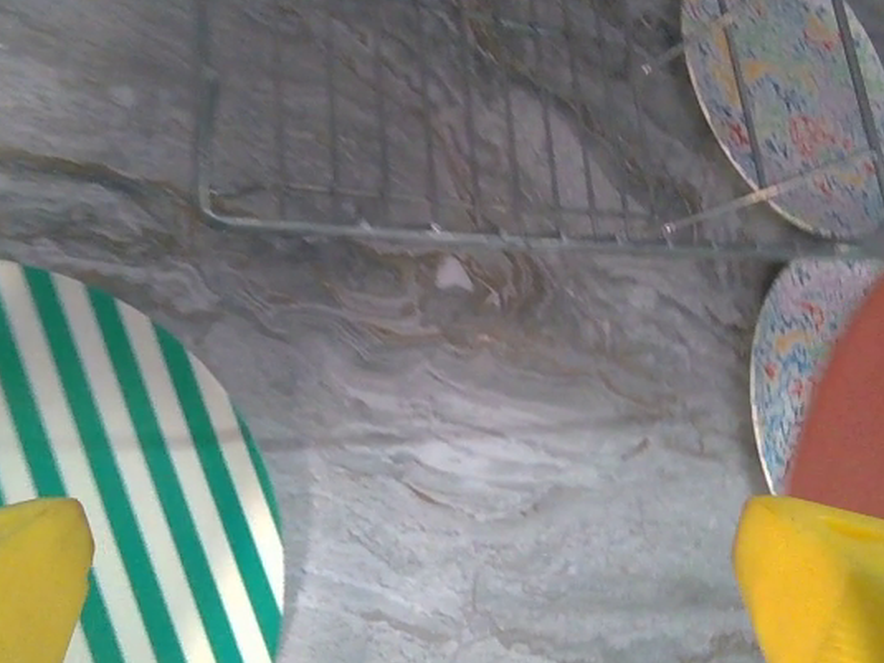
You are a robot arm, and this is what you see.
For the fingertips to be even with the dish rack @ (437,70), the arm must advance 13 inches.
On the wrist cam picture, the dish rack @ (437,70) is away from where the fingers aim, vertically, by 1 inch up.
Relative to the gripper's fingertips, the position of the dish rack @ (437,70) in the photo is higher.
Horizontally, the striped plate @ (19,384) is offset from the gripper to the left.
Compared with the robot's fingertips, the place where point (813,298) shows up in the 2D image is higher.
